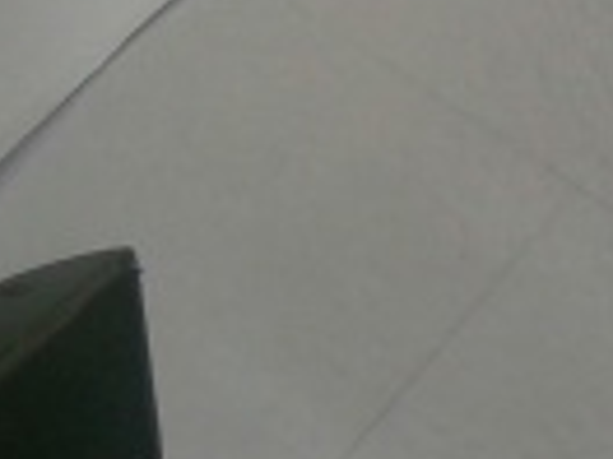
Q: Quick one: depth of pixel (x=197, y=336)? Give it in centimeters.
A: Approximately 20.0 centimetres
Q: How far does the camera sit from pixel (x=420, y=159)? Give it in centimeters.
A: Approximately 20.4 centimetres
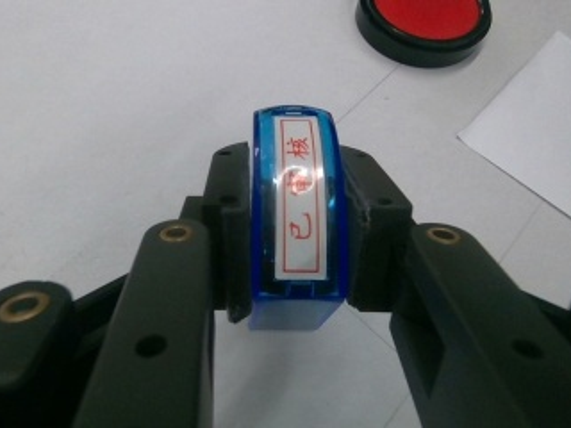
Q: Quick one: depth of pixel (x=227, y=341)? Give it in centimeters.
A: Approximately 13.9 centimetres
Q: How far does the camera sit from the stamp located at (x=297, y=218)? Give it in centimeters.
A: Approximately 9.5 centimetres
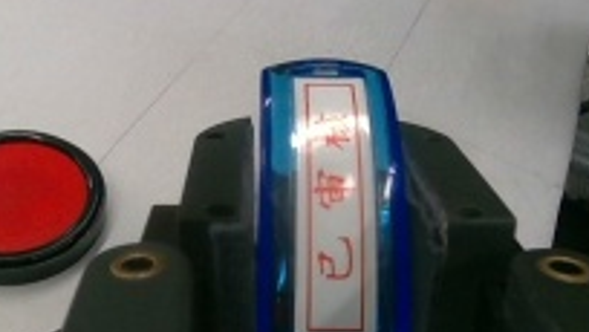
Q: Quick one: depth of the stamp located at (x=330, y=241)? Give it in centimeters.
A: Approximately 9.6 centimetres
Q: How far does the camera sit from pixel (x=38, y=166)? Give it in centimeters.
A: Approximately 25.3 centimetres
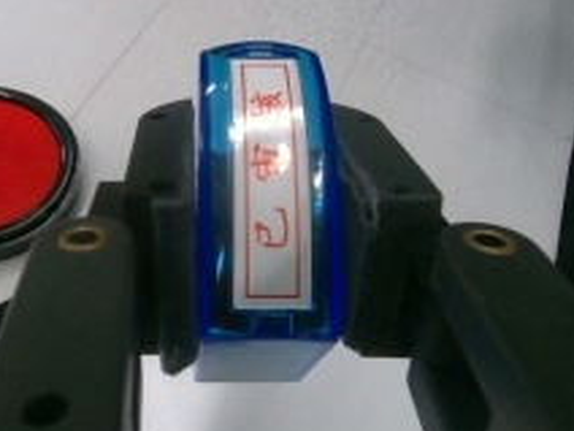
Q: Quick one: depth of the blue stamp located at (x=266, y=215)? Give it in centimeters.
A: Approximately 9.3 centimetres
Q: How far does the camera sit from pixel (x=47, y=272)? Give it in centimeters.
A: Approximately 6.9 centimetres
